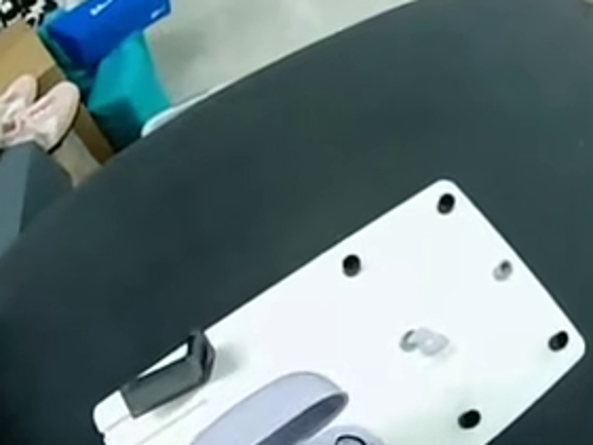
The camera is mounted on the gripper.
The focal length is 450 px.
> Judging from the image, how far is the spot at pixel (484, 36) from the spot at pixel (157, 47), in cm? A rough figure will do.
That's roughly 152 cm.
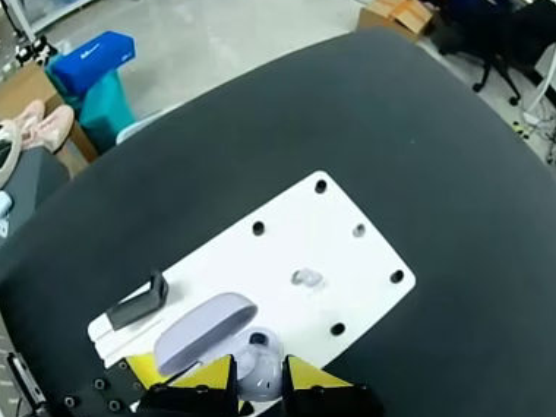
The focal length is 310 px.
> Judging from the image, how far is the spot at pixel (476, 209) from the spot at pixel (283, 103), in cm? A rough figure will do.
That's roughly 29 cm.
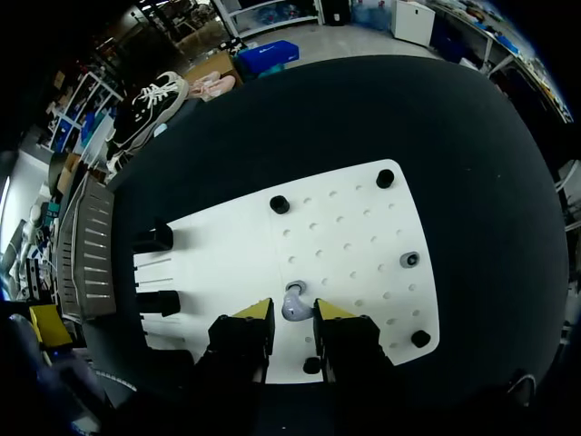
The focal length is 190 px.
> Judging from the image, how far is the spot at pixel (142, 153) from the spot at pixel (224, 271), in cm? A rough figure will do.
That's roughly 28 cm.
